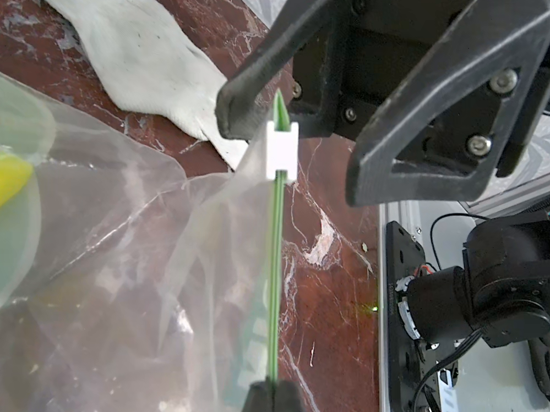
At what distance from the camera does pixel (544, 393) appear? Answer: About 588 mm
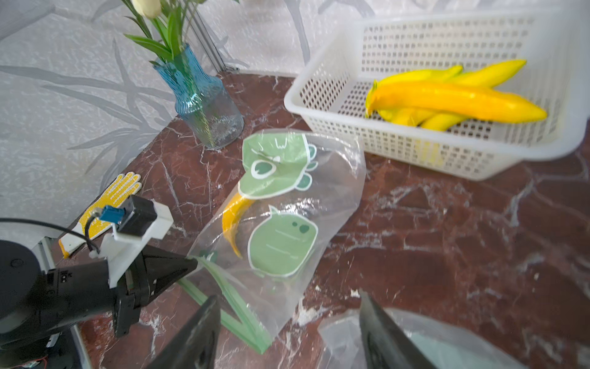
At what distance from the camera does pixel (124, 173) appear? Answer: About 605 mm
